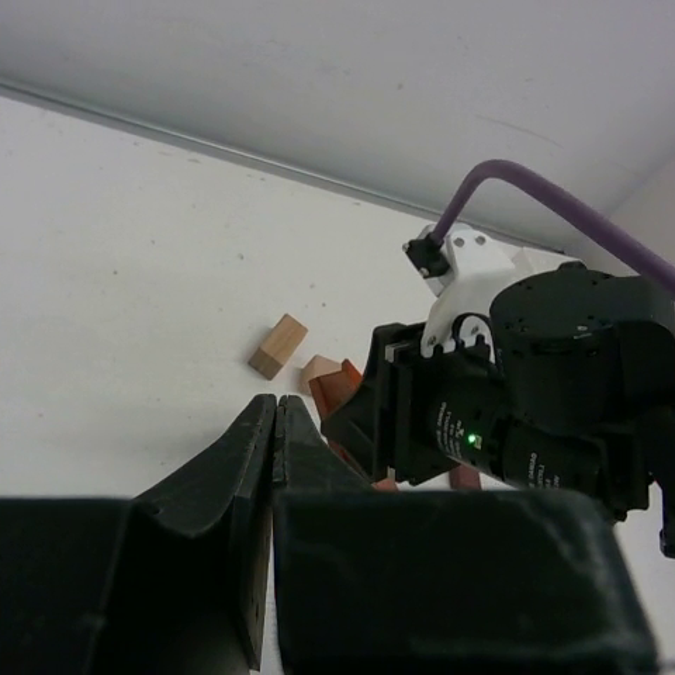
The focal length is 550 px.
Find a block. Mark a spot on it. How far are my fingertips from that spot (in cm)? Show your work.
Where the fingertips would meet: at (276, 405), depth: about 14.9 cm
Block: at (283, 341), depth: about 52.8 cm
Ahead = object depth - fingertip depth = 52.8 - 14.9 = 37.9 cm
Right of the fingertips: about -0.8 cm
Down from the fingertips: about -2.0 cm
Straight-line distance = sqrt(ahead^2 + right^2 + down^2) = sqrt(37.9^2 + (-0.8)^2 + (-2.0)^2) = 38.0 cm
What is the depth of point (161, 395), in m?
0.475
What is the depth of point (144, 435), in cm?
45.0
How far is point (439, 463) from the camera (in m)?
0.328
